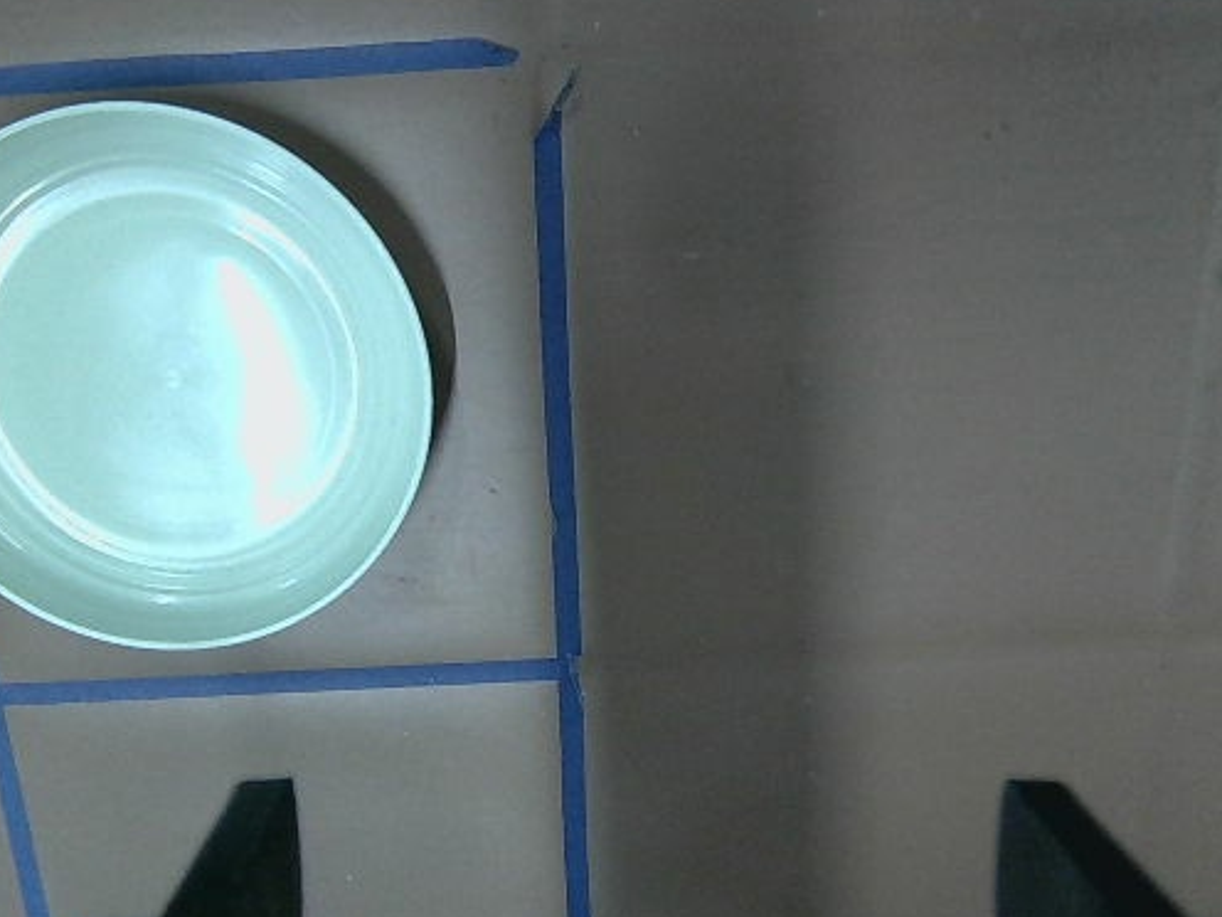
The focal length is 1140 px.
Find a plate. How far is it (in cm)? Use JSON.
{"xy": [153, 361], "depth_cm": 41.7}
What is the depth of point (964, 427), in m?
0.43
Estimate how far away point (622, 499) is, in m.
0.44
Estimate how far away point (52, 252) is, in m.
0.41
